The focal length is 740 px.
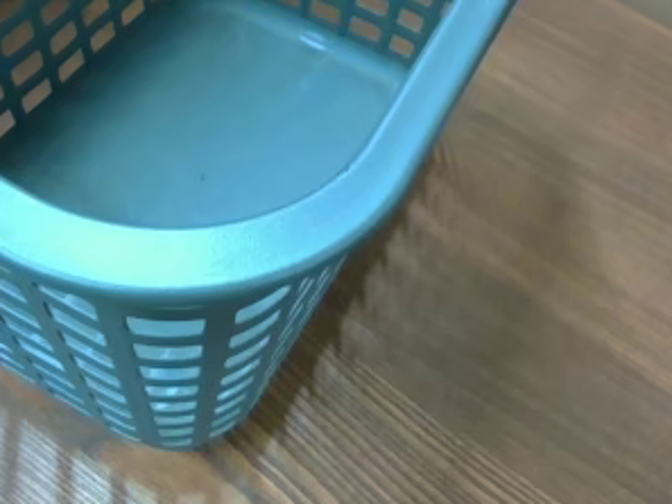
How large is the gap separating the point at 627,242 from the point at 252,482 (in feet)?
1.109

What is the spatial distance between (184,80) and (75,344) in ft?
1.075

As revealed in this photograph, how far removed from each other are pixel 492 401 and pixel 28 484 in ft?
0.924

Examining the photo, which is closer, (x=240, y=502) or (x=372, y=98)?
(x=240, y=502)

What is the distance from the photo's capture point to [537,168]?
0.595 m

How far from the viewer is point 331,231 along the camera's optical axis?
0.569 ft

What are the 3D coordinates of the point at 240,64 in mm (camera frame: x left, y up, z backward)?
(73, 143, -567)

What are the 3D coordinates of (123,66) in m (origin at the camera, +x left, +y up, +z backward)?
(0.156, 0.135, -0.538)

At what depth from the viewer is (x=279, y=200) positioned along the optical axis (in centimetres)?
50.3

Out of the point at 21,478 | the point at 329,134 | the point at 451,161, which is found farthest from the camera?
the point at 451,161

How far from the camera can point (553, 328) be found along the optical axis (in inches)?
19.97

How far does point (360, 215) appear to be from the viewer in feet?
0.584

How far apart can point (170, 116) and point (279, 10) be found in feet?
0.463

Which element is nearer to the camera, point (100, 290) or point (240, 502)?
point (100, 290)

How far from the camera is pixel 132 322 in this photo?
0.222m

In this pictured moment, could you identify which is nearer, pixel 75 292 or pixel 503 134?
pixel 75 292

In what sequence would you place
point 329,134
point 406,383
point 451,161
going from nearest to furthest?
1. point 406,383
2. point 329,134
3. point 451,161

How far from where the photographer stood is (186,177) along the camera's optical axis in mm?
497

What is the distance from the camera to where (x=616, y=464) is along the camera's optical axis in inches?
17.98

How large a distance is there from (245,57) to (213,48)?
0.083 feet

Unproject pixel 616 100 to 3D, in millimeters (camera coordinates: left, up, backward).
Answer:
(-248, 133, -658)

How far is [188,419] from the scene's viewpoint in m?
0.327

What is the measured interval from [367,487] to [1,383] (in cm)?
22.5
